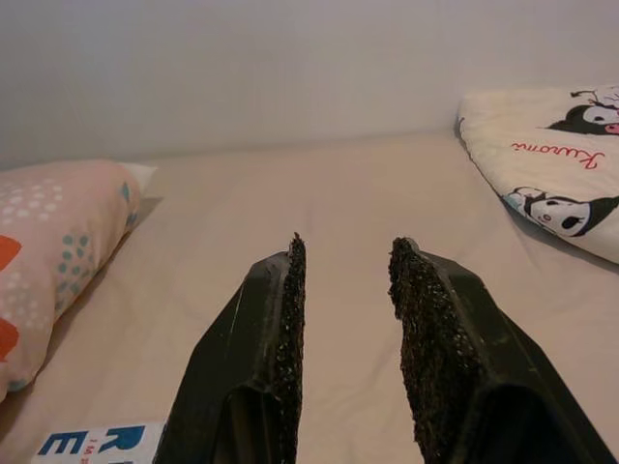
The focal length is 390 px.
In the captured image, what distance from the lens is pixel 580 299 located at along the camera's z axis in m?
0.48

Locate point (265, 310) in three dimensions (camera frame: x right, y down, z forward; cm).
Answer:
(-0.7, 1.5, 7.1)

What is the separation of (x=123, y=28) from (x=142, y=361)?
695 mm

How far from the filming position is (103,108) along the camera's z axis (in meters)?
0.91

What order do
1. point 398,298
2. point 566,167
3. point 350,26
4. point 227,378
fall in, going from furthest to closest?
point 350,26 > point 566,167 > point 398,298 > point 227,378

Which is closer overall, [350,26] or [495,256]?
[495,256]

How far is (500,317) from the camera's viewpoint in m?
0.07

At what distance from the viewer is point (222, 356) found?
0.07 m

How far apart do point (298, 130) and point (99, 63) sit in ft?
1.49

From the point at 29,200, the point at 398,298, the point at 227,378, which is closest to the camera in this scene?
the point at 227,378

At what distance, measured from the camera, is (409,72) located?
864mm

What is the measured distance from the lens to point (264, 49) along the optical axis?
0.84 m

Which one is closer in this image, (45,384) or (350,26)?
(45,384)

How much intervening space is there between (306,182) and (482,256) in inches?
14.43

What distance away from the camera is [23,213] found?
52.2 cm

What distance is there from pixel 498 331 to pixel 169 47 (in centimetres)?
92.8

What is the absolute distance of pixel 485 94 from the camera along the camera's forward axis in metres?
0.88

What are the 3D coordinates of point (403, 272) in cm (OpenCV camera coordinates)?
(2.4, 1.1, 9.9)

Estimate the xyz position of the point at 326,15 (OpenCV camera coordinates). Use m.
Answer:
(0.041, -0.435, 0.809)

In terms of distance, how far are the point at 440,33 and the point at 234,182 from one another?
0.53m

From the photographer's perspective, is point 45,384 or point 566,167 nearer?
point 45,384

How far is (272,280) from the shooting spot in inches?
3.11

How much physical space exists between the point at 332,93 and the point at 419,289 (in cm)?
86.0
